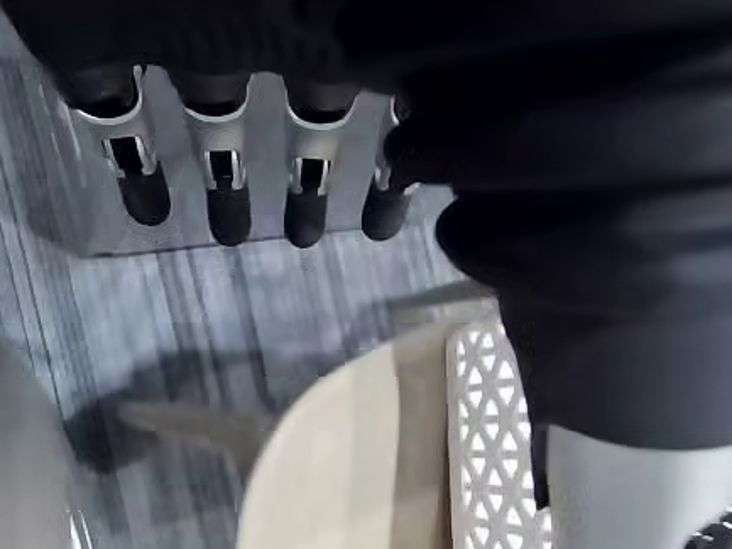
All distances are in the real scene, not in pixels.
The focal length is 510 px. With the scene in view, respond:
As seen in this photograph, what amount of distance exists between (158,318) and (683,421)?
554mm

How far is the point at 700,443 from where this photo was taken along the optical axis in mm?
67

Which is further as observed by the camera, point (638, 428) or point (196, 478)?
point (196, 478)

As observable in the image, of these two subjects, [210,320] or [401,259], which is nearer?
[210,320]

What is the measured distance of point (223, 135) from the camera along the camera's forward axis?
0.139 m

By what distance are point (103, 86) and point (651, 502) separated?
11.9cm

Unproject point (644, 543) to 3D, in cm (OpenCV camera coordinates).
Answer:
(4.1, 4.0, 7.7)

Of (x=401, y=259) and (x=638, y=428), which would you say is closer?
(x=638, y=428)

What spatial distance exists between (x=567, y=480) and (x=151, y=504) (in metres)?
0.545

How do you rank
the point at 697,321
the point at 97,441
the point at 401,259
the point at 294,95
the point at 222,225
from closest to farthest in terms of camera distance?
the point at 697,321 → the point at 294,95 → the point at 222,225 → the point at 97,441 → the point at 401,259

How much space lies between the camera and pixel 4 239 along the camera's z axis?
0.490 metres

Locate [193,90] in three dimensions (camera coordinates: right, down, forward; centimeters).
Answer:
(-3.4, -3.6, 10.3)

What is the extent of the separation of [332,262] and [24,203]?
35.1 cm

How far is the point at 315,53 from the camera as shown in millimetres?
70

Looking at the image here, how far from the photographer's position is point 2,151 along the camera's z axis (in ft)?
1.649

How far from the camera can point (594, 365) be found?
6.7 centimetres

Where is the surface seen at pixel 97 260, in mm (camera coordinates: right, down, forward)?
(-285, -14, 528)

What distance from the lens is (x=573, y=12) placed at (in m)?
0.050

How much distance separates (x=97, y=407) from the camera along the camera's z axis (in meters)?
0.504

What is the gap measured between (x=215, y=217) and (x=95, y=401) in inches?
16.95

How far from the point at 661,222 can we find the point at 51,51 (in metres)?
0.091

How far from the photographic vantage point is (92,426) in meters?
0.499

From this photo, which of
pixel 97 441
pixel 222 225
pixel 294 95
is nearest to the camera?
pixel 294 95
